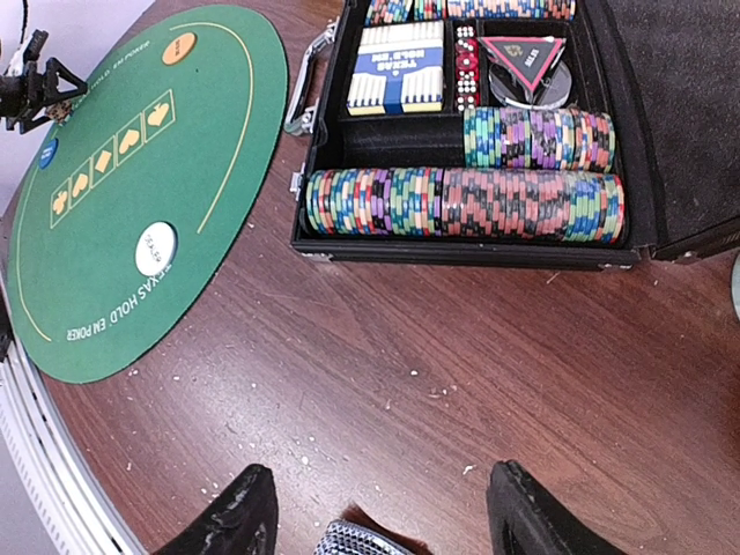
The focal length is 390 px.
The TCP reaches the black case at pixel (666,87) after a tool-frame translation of 16.5 centimetres right, 12.0 centimetres up and 13.0 centimetres forward.
